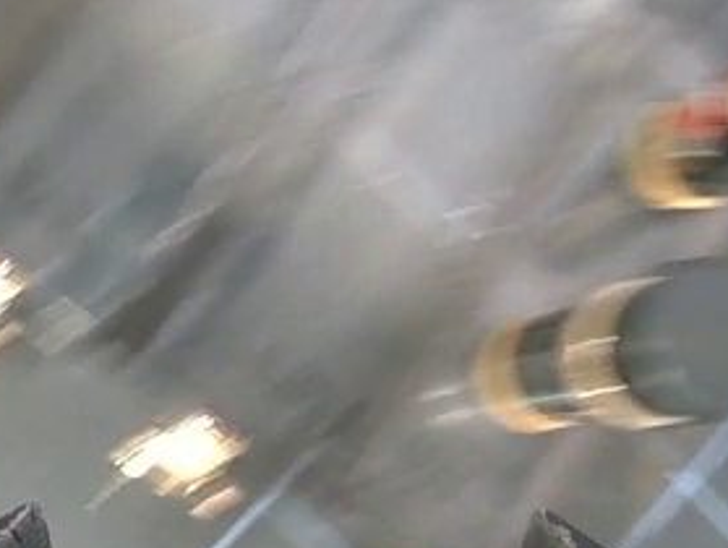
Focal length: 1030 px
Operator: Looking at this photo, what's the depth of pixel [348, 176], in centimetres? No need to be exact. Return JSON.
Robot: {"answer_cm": 36}
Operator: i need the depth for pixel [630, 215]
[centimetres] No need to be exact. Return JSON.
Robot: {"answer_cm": 38}
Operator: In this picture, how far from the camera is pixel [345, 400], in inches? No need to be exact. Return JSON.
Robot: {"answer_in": 14}
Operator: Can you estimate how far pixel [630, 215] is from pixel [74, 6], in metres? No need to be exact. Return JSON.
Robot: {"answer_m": 0.21}
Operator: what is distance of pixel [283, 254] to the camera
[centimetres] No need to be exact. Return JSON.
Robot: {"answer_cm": 35}
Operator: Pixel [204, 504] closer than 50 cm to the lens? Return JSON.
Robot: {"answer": true}
